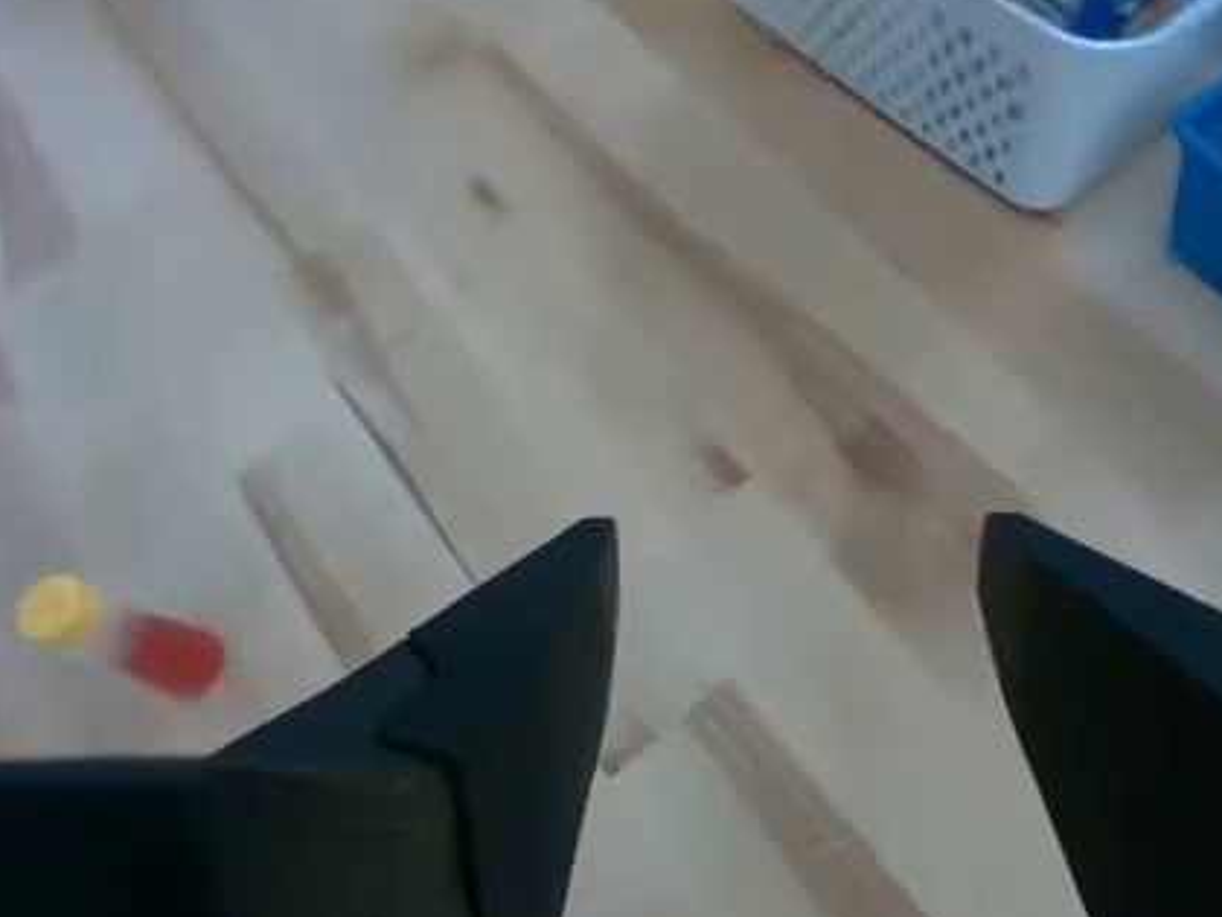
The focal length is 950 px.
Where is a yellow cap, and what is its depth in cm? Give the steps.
Position in the image: (59, 604)
Edges: (61, 574), (61, 647)
Size in the image = 647 − 574 = 73 px
True size ≈ 1.7 cm
Distance from the camera = focal length × true size ÷ size in the image = 950 × 1.7 ÷ 73 = 22.1 cm
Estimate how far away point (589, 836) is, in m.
0.253
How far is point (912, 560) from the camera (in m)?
0.283
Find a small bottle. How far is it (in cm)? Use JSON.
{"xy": [170, 653], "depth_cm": 26.0}
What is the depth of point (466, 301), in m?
0.336
